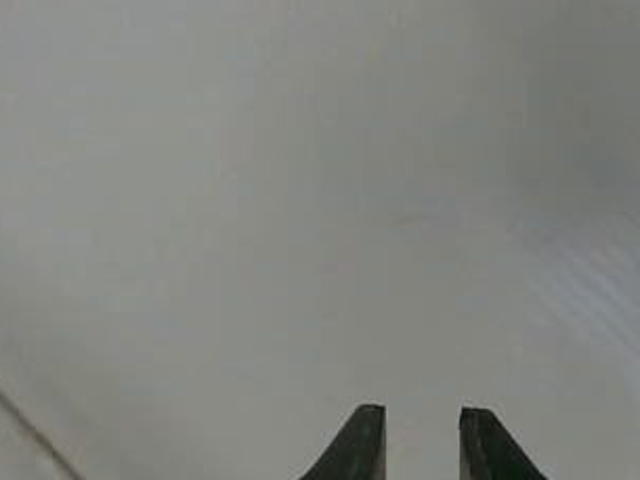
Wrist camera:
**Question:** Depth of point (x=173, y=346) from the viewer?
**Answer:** 35.2 centimeters

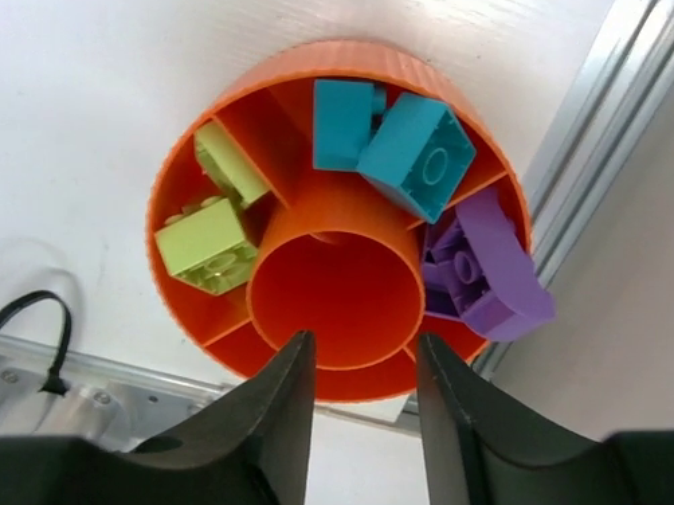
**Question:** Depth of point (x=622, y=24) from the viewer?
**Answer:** 24.6 centimeters

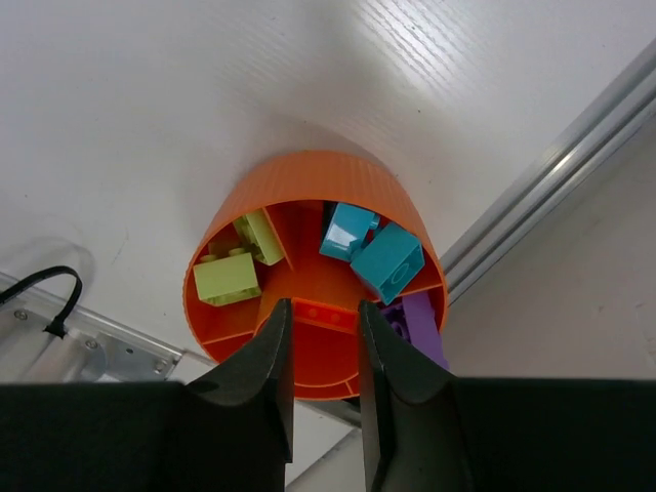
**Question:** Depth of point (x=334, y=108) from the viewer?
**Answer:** 25.8 centimeters

